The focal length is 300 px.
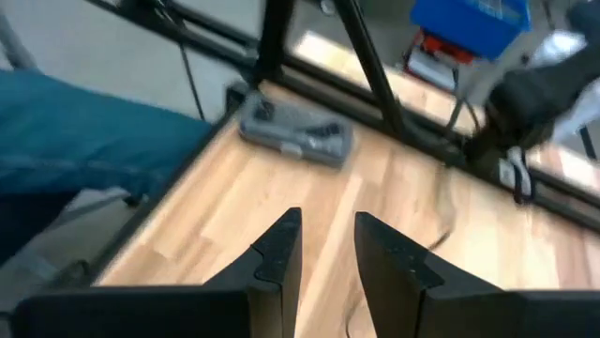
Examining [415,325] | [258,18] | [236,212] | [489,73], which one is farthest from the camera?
[489,73]

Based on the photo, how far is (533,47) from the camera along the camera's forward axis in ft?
8.35

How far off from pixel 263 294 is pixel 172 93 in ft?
5.00

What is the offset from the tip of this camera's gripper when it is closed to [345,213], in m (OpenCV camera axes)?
(0.045, 0.036, 0.277)

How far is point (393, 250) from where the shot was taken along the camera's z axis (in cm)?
7.5

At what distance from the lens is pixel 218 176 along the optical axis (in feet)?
1.23

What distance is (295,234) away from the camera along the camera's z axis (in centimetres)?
8.4

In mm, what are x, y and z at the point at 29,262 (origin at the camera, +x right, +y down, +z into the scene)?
(-764, 258, 844)

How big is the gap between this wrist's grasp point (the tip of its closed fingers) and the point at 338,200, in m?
0.29

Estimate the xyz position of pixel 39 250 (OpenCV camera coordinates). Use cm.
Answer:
(-77.9, 23.7, 89.4)

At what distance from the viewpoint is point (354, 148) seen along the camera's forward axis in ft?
1.49

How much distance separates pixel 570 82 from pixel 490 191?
0.18m

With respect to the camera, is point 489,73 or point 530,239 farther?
point 489,73

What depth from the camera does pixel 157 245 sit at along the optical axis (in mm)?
313

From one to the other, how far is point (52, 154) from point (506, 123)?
0.67 metres

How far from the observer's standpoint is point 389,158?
18.08 inches

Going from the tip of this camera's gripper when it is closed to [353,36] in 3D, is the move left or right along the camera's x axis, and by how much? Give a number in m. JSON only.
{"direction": "right", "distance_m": 0.056}

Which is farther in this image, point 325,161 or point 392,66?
point 392,66

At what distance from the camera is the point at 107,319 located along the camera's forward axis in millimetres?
35

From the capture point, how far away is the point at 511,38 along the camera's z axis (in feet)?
4.92

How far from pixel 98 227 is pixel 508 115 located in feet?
3.68

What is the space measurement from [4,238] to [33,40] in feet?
4.35

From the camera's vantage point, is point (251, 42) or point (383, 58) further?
point (383, 58)

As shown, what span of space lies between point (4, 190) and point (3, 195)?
2.4cm

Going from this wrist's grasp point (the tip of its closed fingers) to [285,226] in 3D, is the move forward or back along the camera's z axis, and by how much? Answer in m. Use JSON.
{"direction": "back", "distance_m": 0.021}

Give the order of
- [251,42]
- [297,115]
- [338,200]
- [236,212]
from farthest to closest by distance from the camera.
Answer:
[251,42] > [297,115] > [338,200] > [236,212]

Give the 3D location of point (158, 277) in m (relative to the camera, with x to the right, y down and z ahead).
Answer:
(-0.140, 0.105, 0.296)
